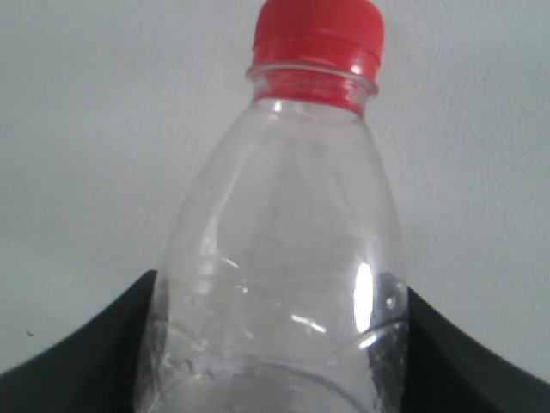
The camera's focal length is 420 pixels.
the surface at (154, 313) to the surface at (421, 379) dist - 0.061 m
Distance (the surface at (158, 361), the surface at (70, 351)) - 0.033 m
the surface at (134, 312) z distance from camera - 0.092 m
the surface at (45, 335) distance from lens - 0.231 m
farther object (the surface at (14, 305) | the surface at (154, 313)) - the surface at (14, 305)
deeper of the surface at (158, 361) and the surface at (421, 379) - the surface at (158, 361)
